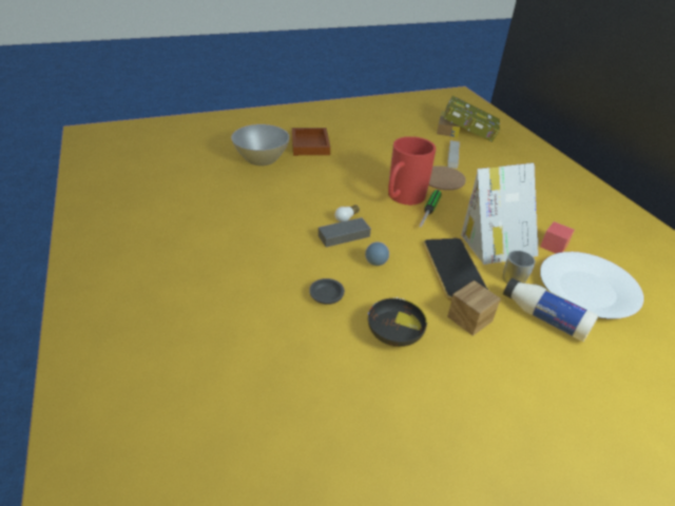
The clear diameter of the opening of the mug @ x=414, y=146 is 3 inches.
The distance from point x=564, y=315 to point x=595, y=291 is 5 inches.
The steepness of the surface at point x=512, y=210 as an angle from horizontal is 58 deg.
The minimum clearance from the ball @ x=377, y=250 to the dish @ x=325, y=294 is 3 inches.
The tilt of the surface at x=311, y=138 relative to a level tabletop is 2 deg.
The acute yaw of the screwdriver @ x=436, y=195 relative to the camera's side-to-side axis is 67 deg.
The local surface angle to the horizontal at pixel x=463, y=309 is 89 deg.
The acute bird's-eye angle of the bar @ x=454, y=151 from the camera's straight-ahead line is 10 deg.
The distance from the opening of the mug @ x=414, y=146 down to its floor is 4 inches.
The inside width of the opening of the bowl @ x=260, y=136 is 5 inches.
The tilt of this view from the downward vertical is 51 deg.
